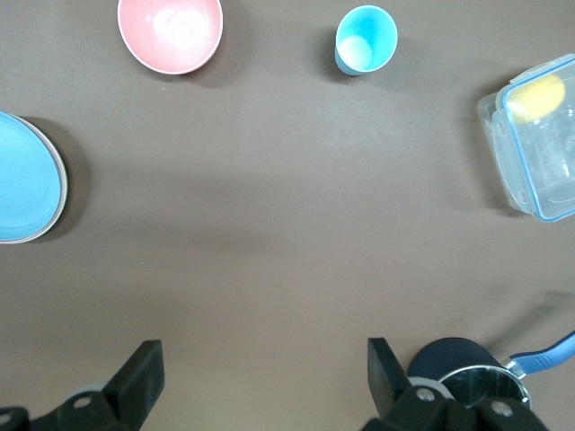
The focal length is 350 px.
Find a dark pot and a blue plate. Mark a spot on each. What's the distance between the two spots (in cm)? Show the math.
Dark pot: at (463, 368), depth ≈ 52.1 cm
Blue plate: at (22, 180), depth ≈ 52.5 cm
Gap in the image plane ≈ 72.7 cm
Depth gap = 52.5 − 52.1 = 0.4 cm
Straight-line distance = √(gap in the image plane² + depth gap²) = √(72.7² + 0.4²) = 72.7 cm
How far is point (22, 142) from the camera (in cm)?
51.0
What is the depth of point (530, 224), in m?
0.56
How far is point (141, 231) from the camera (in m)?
0.56
